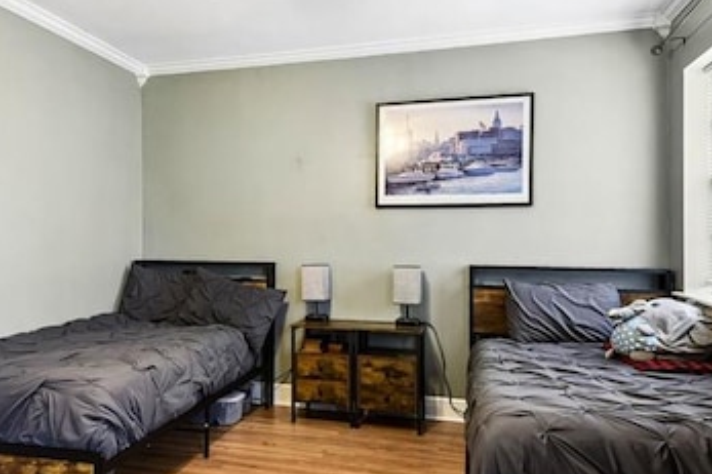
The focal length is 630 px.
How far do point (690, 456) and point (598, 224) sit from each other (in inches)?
91.4

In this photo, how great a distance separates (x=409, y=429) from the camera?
4.06 metres

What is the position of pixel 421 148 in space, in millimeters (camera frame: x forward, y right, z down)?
(4351, 421, -600)

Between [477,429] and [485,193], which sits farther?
[485,193]

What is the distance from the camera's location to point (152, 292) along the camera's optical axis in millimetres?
4302

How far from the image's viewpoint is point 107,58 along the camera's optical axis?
14.1ft

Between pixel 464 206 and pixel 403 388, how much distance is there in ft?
4.15

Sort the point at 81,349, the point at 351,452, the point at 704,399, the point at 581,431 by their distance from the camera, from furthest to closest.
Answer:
the point at 351,452, the point at 81,349, the point at 704,399, the point at 581,431

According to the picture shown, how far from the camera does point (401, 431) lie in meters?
4.01

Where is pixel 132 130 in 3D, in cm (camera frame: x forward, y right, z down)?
(464, -173, -82)

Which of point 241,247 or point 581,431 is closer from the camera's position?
point 581,431

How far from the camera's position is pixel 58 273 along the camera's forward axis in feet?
12.4

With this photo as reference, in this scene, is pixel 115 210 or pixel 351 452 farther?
pixel 115 210

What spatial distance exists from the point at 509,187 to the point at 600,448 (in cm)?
241

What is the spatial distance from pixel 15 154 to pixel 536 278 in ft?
10.8

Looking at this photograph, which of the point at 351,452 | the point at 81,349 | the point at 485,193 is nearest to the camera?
the point at 81,349

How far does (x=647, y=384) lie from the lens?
109 inches

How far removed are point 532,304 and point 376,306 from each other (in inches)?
41.9

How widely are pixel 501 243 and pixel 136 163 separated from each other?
2.75 m

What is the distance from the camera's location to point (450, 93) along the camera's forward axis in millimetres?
4328

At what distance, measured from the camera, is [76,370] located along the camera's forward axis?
257cm

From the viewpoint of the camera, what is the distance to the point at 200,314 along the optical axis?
4.13m

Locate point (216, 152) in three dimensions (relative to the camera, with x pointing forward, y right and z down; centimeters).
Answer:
(467, -107, -64)
